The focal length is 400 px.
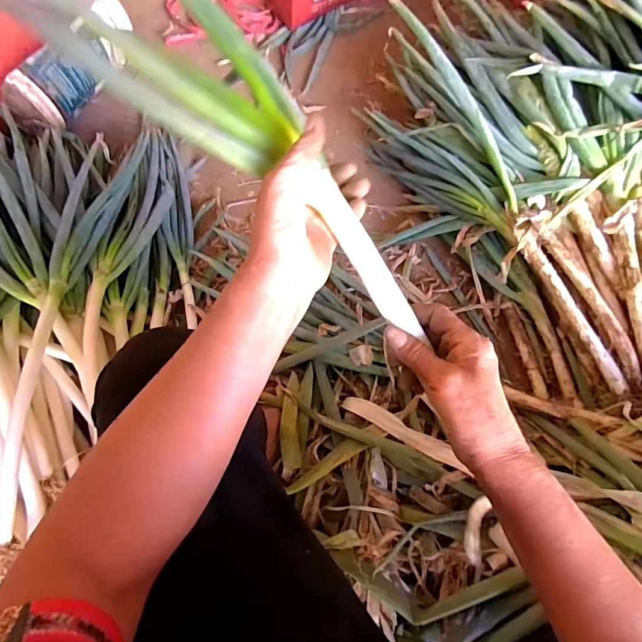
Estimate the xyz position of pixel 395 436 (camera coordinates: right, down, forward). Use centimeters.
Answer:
(11.9, 18.7, 67.8)

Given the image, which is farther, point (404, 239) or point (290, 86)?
point (290, 86)

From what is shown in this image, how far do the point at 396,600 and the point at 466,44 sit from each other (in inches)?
38.18

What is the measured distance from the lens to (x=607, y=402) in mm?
698

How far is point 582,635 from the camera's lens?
265 mm

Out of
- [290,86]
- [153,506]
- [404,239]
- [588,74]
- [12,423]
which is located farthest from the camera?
[290,86]

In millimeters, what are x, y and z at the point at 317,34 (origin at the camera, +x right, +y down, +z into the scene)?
(-11, -849, 1115)

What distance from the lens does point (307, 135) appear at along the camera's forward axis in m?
0.275

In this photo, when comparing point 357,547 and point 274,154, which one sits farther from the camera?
point 357,547

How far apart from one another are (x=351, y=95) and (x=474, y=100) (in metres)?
0.445

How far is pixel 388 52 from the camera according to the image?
0.868m

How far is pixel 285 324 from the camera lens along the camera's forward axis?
0.276 meters

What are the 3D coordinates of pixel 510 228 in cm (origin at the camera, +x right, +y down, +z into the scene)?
(33.0, -16.6, 71.7)

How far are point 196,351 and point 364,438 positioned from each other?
1.532ft

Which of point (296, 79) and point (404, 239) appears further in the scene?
point (296, 79)

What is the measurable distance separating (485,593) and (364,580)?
16.0 cm

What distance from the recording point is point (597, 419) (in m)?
0.678

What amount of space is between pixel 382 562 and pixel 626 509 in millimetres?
329

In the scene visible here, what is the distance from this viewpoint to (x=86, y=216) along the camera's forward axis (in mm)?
679

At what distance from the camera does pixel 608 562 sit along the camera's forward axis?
0.871 feet

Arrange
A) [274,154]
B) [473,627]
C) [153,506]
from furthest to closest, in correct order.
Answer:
[473,627] → [274,154] → [153,506]

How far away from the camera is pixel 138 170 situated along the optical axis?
821 mm

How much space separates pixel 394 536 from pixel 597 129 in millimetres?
736
